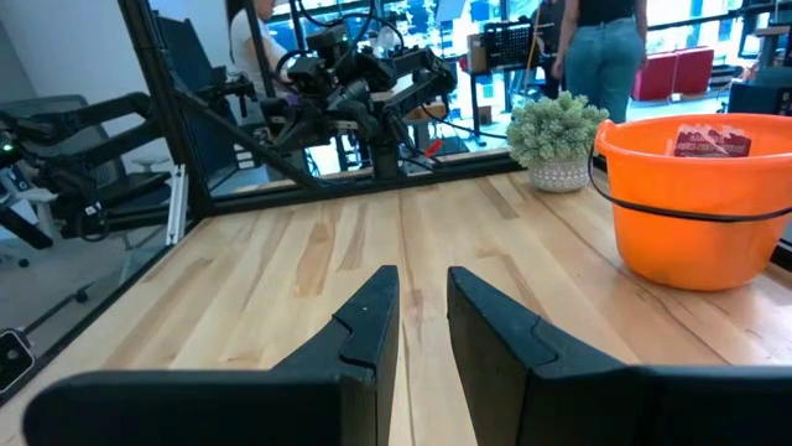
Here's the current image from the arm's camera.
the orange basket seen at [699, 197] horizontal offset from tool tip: 22.1 cm to the right
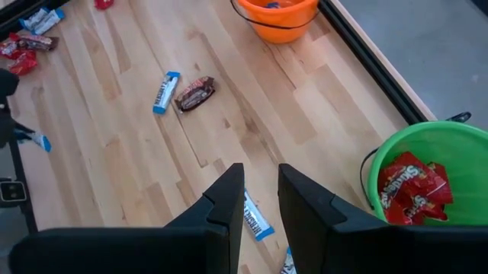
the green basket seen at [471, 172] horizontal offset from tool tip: 28.8 cm to the right
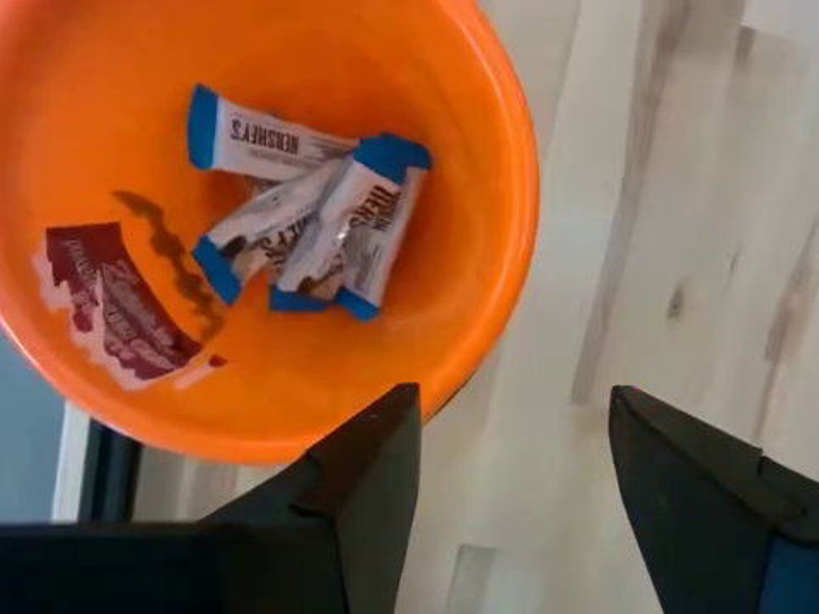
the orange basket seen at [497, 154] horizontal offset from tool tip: 0.1 cm to the left
